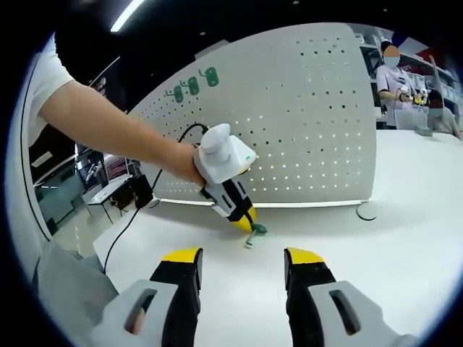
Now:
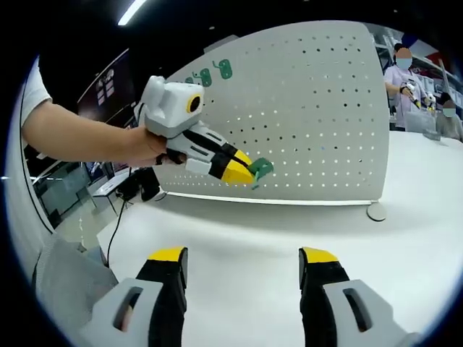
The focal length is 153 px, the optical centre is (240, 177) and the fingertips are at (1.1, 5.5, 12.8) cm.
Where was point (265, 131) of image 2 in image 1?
[252, 136]
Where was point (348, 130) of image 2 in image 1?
[334, 132]
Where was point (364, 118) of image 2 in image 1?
[349, 119]
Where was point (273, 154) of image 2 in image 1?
[260, 159]
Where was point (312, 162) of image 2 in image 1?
[299, 165]
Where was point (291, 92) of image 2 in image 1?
[276, 97]
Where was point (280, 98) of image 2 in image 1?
[265, 104]
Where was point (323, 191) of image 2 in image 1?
[312, 193]
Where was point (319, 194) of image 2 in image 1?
[308, 196]
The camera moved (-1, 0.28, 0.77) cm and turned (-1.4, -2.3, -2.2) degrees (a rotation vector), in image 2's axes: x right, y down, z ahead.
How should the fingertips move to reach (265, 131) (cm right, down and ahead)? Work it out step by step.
Match in image 1: (252, 136)
Lens distortion: small
With the camera's turn undone = (252, 136) rotated by (1.4, 2.3, 2.2) degrees = (260, 132)
Parallax in x = 260 - 265 = -5 px, too small to triangulate
Estimated depth: about 28.4 cm
Right of the camera: about 5.0 cm
Down from the camera: about -9.1 cm
From the fingertips = (right, down, depth) - fingertips = (5.0, -9.1, 28.4) - (1.1, 5.5, 12.8) = (3.9, -14.6, 15.6) cm
Would closing now pinch that exact spot? no
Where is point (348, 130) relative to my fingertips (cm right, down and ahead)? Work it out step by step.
Match in image 1: (334, 132)
Lens distortion: too large to triangulate
Estimated depth: about 21.0 cm
Right of the camera: about 18.9 cm
Down from the camera: about -8.3 cm
From the fingertips = (right, down, depth) - fingertips = (18.9, -8.3, 21.0) - (1.1, 5.5, 12.8) = (17.8, -13.8, 8.2) cm
Would closing now pinch that exact spot? no
